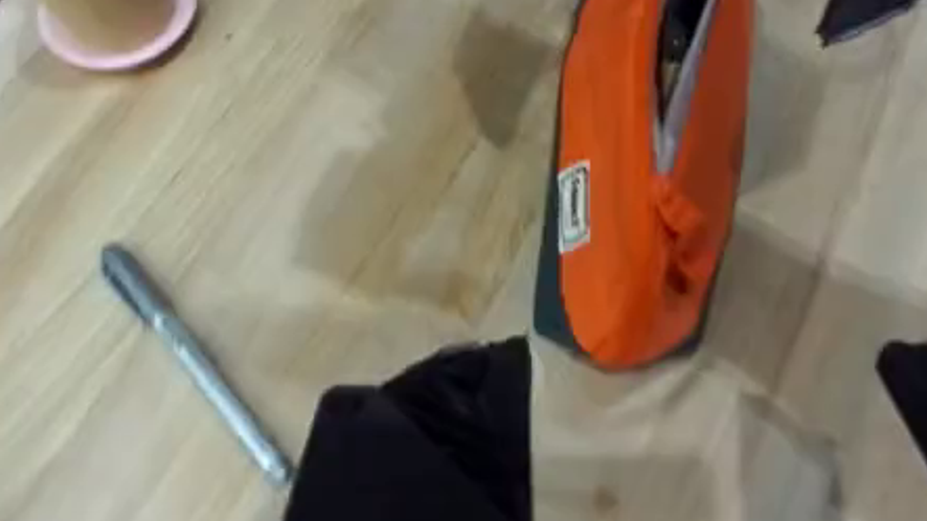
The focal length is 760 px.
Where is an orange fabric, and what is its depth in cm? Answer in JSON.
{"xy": [635, 279], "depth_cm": 28.5}
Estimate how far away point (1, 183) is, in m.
0.37
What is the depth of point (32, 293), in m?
0.35
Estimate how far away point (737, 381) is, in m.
0.35
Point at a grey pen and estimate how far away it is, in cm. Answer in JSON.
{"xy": [128, 279], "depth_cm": 34.5}
